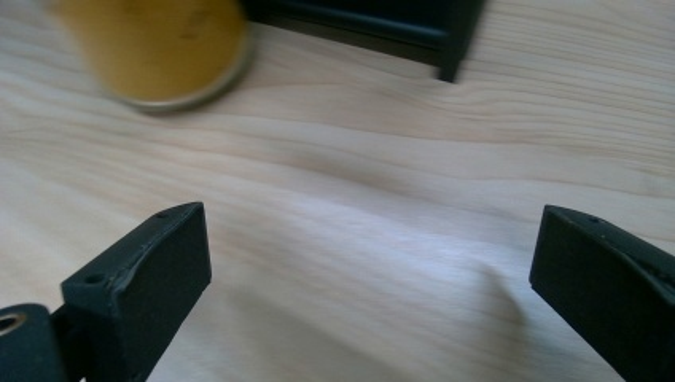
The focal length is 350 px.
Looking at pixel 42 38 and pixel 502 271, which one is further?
pixel 42 38

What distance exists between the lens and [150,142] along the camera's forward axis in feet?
0.456

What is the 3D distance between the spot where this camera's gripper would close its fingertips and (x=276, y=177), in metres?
0.036

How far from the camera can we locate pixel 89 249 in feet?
0.387

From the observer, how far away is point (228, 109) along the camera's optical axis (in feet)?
0.474

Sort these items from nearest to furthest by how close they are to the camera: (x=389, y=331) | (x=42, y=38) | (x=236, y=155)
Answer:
(x=389, y=331) → (x=236, y=155) → (x=42, y=38)

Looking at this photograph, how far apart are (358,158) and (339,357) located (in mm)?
66

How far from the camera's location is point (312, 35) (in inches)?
6.43

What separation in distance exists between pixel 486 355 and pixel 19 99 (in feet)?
0.700

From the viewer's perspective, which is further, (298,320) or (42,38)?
(42,38)

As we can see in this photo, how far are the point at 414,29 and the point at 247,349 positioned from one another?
135mm

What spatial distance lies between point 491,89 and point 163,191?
133mm

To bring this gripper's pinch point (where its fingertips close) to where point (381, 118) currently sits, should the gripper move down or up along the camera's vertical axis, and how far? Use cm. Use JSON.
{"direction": "up", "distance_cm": 3.7}

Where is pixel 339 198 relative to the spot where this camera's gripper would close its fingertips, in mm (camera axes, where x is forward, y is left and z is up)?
(6, 8, 6)

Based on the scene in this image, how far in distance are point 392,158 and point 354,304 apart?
0.053 meters

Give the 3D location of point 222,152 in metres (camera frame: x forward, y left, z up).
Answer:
(0.134, 0.044, 0.016)

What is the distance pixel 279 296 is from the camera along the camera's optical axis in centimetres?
10.6

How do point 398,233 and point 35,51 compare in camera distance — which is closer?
point 398,233

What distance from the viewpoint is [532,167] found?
0.120 m

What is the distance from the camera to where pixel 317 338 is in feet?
0.327

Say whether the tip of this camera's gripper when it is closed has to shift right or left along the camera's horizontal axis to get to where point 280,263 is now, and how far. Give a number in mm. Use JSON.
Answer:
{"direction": "left", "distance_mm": 27}

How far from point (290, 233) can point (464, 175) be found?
63 millimetres

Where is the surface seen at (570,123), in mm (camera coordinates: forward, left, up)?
(128, -88, 26)

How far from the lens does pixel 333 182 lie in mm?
122

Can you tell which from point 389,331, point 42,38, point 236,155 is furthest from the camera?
point 42,38

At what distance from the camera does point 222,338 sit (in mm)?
102

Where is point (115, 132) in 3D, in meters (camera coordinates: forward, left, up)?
(0.143, 0.092, 0.025)
